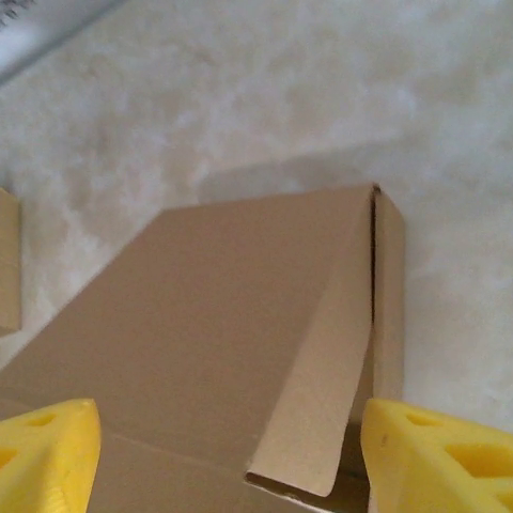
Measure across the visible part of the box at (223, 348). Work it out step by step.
True size ≈ 19.3 cm
Opposite edges: (25, 348), (402, 348)
Size in pixels = 402 - 25 = 377 px
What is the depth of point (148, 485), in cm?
12.1
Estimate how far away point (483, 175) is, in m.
0.23
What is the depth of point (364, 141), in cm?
26.5
